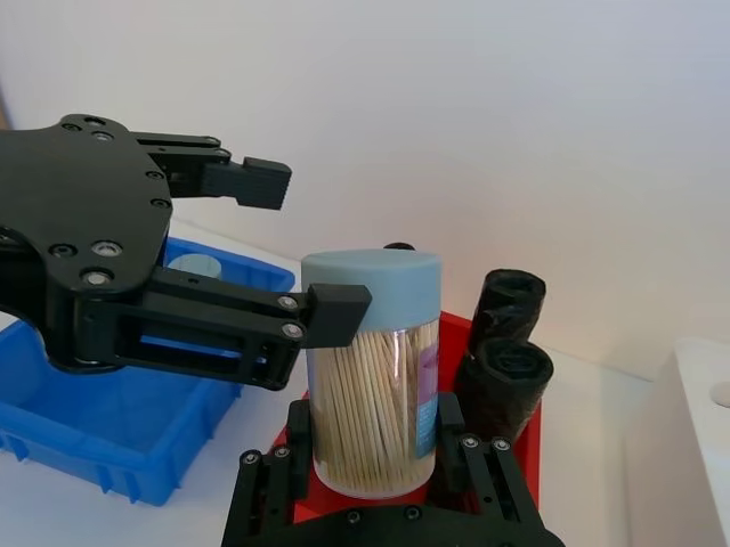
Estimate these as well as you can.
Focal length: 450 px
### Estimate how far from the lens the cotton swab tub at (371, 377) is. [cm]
Its depth is about 12 cm.

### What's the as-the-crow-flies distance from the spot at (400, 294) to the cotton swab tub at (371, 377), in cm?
It's about 2 cm.

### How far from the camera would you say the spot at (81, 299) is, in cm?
The spot at (81, 299) sits about 10 cm away.

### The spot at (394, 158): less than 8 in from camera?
no

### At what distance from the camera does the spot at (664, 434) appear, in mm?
Approximately 341 mm.

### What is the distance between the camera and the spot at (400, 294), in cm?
The spot at (400, 294) sits about 12 cm away.

